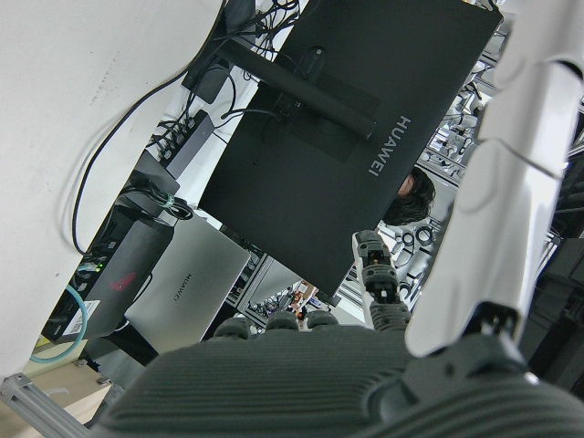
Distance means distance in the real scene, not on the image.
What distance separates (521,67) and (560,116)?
0.013 m

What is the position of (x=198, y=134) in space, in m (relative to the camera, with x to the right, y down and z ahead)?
(-0.190, -0.176, 0.850)

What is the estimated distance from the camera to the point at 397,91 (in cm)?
69.7

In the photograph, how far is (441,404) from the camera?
68 millimetres

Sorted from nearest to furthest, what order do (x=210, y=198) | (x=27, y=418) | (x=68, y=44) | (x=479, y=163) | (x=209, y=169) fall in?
1. (x=479, y=163)
2. (x=68, y=44)
3. (x=27, y=418)
4. (x=210, y=198)
5. (x=209, y=169)

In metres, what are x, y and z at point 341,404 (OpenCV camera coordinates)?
(0.009, 0.033, 0.077)

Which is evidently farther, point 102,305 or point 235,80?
point 235,80

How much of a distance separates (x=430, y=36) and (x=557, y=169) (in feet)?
2.301

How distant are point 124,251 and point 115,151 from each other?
0.271 metres

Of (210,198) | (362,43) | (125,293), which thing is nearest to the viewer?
(362,43)

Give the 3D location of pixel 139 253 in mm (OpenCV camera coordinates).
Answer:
(-300, 61, 824)

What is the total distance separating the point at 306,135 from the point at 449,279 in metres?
0.679

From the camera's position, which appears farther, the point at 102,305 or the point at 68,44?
the point at 102,305

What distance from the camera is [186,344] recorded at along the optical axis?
0.940m

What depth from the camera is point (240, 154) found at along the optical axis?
0.787m

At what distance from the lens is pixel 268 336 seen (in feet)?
0.346

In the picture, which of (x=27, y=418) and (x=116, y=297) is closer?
(x=27, y=418)

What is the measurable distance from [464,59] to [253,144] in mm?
380

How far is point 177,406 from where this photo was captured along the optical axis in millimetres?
77

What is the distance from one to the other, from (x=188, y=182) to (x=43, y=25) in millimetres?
573

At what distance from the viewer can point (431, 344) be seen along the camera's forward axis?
8.0cm

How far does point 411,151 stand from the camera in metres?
0.687

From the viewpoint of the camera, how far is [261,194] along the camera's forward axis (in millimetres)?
767
